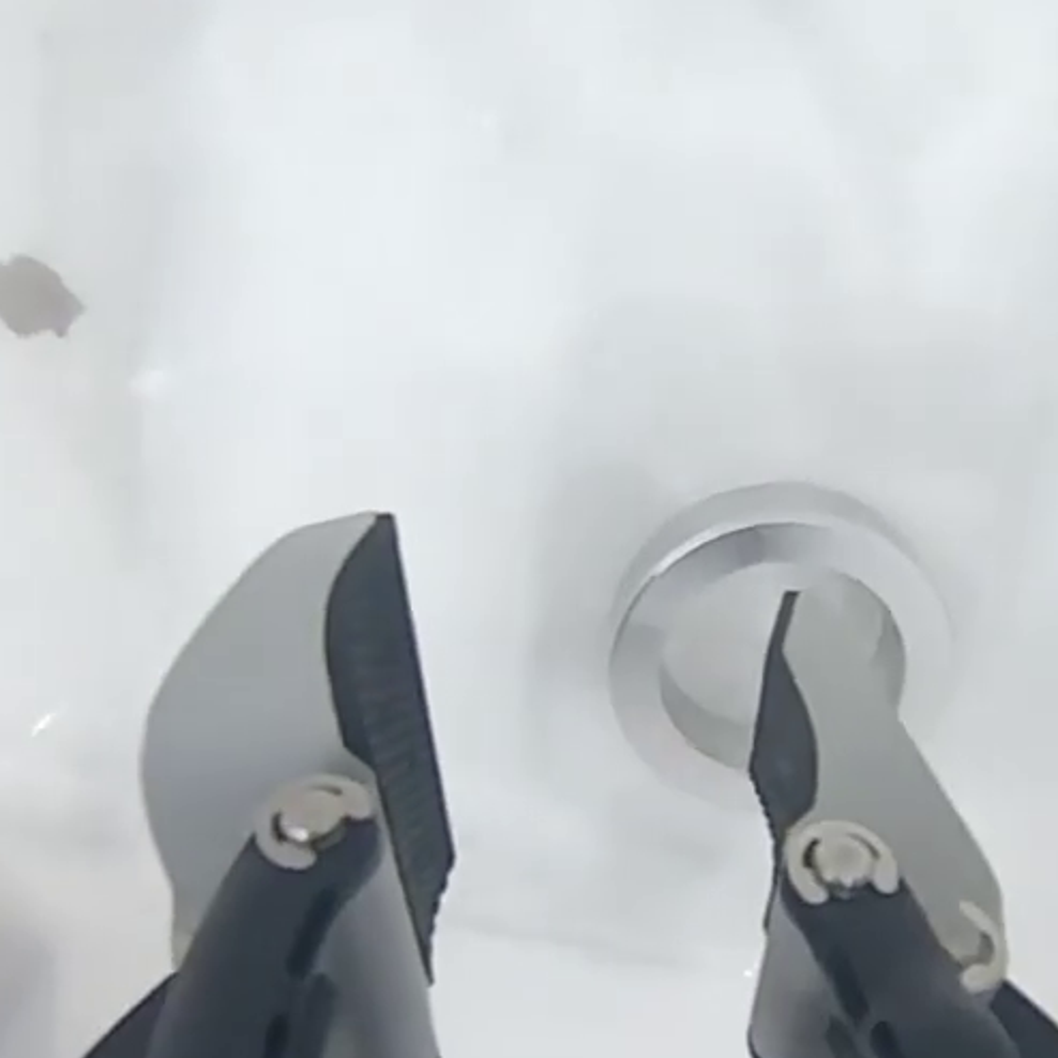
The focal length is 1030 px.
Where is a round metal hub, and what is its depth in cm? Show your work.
Position in the image: (694, 607)
Edges: (613, 702), (912, 554)
Apparent size = √((912 - 613)² + (702 - 554)²) = 334 px
Real size ≈ 5.0 cm
Depth = focal length × real size / apparent size = 1030 × 5.0 / 334 = 15.4 cm
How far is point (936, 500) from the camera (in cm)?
15.0
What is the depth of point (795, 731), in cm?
11.2
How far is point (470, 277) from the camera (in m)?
0.138
